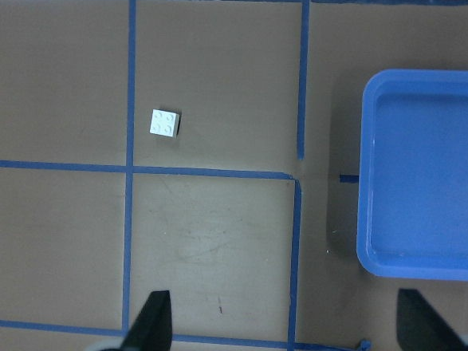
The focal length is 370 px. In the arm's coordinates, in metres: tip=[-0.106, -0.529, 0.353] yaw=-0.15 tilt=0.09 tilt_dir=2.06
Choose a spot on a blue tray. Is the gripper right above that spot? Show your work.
Blue tray: at (434, 203)
Going straight down, the gripper lands at: (280, 193)
Offset right in the picture: about 0.210 m
Offset up in the picture: about -0.016 m
Picture right, in the arm's axes = (cos(yaw), sin(yaw)) = (cos(-0.15), sin(-0.15)) = (0.989, -0.149)
Picture up, in the arm's axes = (-sin(yaw), cos(yaw)) = (0.149, 0.989)
Move = offset right * picture right + offset up * picture up = 0.210 * (0.989, -0.149) + (-0.016) * (0.149, 0.989) = (0.205, -0.047) m
New position = tip + move = (-0.106, -0.529) + (0.205, -0.047) = (0.099, -0.576) m
Distance to move = sqrt(0.205^2 + (-0.047)^2) = 0.210 m
Lined up (within 0.02 m)? 0.210 >= 0.02, so no
